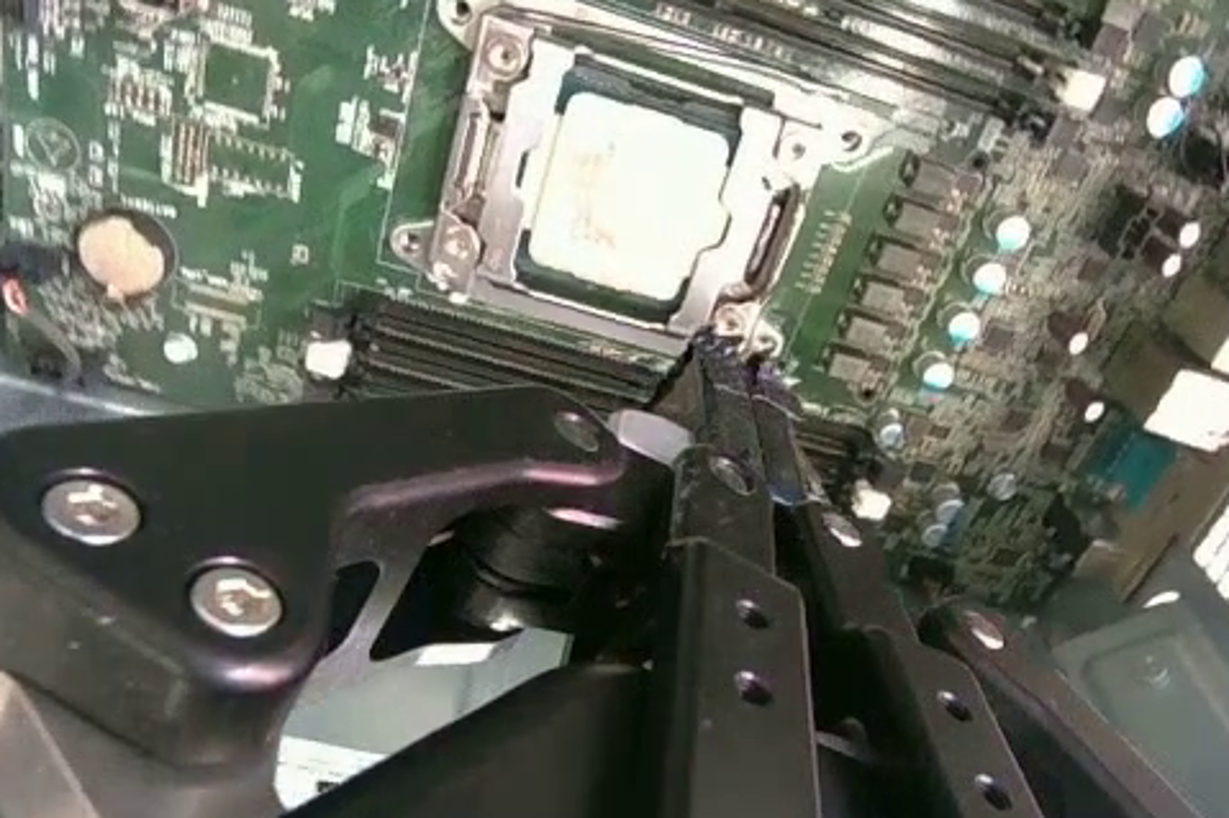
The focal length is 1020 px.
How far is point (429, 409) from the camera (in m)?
0.10
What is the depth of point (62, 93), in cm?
23.1
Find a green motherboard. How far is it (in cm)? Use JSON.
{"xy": [375, 119], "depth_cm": 23.5}
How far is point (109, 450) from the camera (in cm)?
7.5
